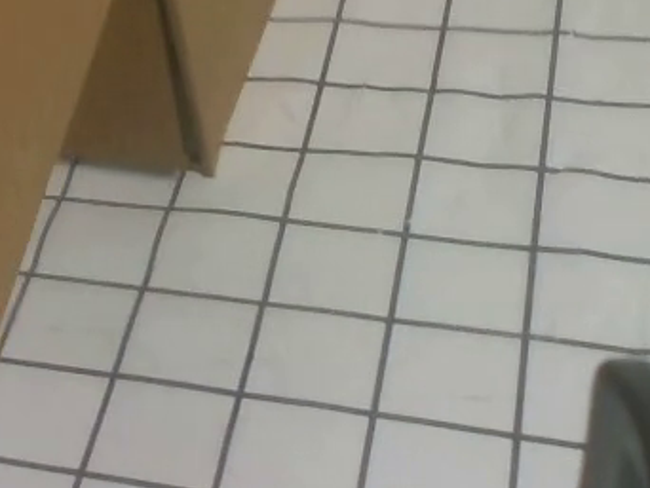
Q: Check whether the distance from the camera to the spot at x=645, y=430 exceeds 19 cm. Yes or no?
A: no
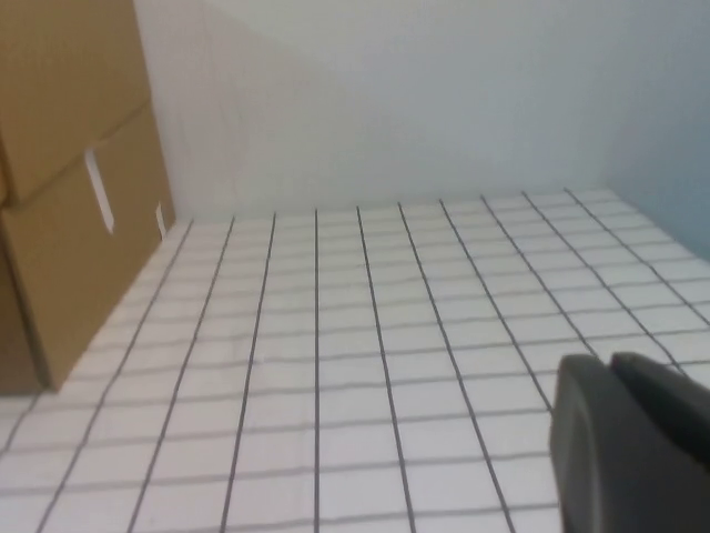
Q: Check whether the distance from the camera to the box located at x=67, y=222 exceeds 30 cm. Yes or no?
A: yes
